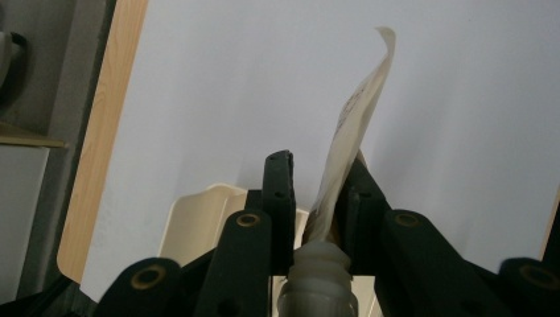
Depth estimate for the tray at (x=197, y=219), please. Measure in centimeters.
I'd estimate 28.5 centimeters.
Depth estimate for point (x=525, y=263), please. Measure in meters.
The depth is 0.062 meters.
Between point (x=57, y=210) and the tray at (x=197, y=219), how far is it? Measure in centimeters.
My estimate is 138.0 centimeters.
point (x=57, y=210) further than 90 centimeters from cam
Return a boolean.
True
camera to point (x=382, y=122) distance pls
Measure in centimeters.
Somewhere near 28.6 centimeters.
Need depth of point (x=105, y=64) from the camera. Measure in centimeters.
Point (x=105, y=64) sits about 44.3 centimeters away.
